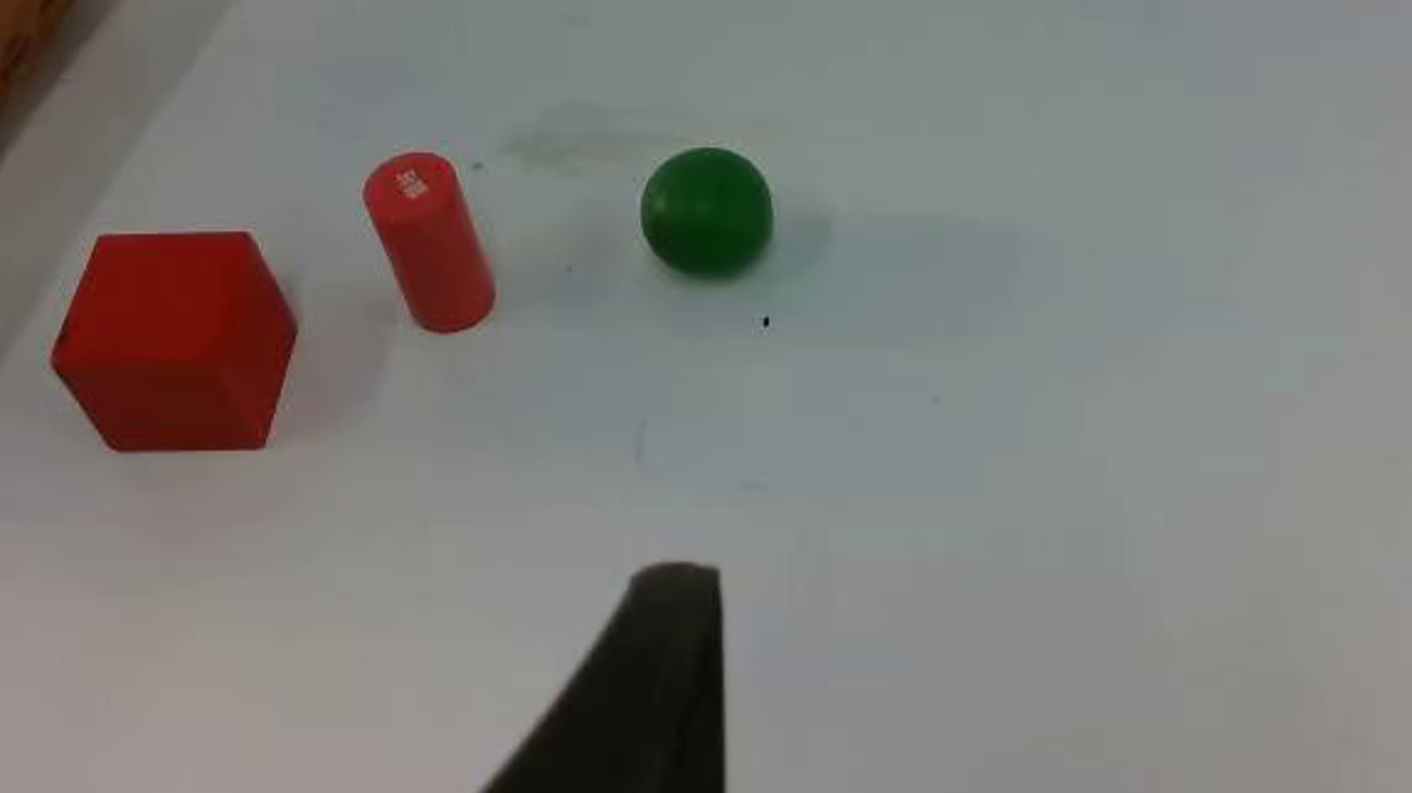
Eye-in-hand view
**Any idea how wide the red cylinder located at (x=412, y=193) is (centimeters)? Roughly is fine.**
around 3cm

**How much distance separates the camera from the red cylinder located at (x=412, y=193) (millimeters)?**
around 466mm

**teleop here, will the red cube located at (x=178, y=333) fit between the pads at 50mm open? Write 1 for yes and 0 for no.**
0

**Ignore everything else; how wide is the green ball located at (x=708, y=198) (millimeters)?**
around 44mm

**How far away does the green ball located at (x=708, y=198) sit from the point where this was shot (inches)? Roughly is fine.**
around 19in

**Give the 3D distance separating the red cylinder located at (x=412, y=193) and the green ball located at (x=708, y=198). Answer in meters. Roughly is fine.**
around 0.09m

